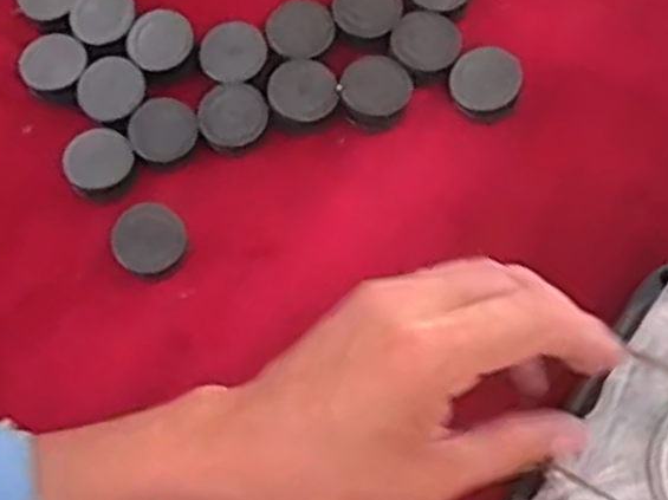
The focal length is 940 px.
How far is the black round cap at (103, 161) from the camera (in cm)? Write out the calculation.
Edges: (61, 161), (136, 161)
Actual span ≈ 3.6 cm
Span in pixels = 136 − 61 = 75 px
Distance = focal length × actual span ÷ span in pixels = 940 × 3.6 ÷ 75 = 45.1 cm
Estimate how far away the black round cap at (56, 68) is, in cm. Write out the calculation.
Edges: (16, 63), (87, 63)
Actual span ≈ 3.5 cm
Span in pixels = 87 − 16 = 71 px
Distance = focal length × actual span ÷ span in pixels = 940 × 3.5 ÷ 71 = 46.3 cm
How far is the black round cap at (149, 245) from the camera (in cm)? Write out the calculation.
Edges: (109, 241), (189, 241)
Actual span ≈ 3.7 cm
Span in pixels = 189 − 109 = 80 px
Distance = focal length × actual span ÷ span in pixels = 940 × 3.7 ÷ 80 = 43.5 cm
